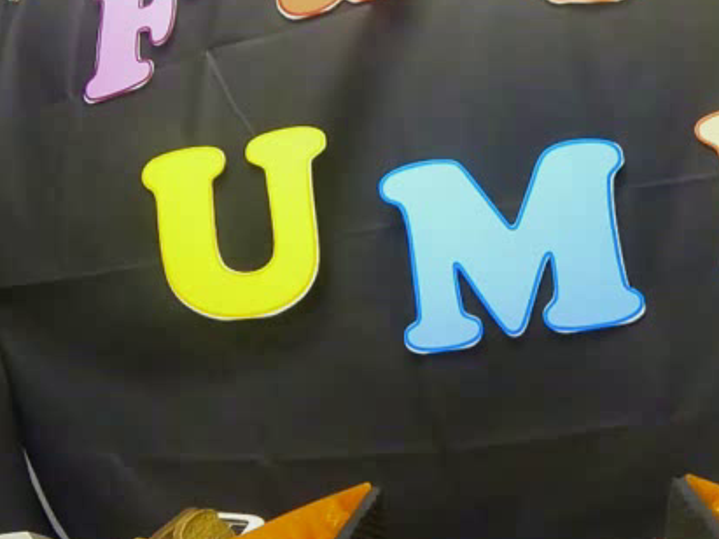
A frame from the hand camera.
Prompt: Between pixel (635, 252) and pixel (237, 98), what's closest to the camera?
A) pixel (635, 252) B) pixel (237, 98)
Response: A

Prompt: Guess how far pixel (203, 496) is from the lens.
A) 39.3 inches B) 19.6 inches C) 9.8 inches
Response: A

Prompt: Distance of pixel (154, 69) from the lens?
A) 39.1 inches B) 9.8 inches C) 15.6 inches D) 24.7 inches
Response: A

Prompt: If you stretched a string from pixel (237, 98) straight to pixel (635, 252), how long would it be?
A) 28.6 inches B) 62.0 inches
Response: A

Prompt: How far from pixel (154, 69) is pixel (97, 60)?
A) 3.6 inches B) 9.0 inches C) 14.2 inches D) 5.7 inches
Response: D

